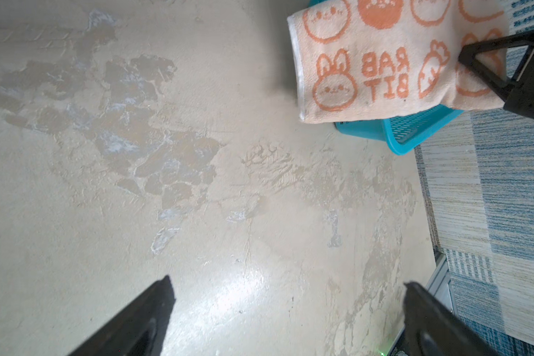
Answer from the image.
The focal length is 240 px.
Query: If the end effector should aim straight at the orange-rabbit towel at <376, 62>, what in-plane move is needed?
Result: Right by 10.5 cm, up by 5.7 cm.
Query: What's the distance from my viewpoint to the orange-rabbit towel at <376, 62>?
Result: 27.5 cm.
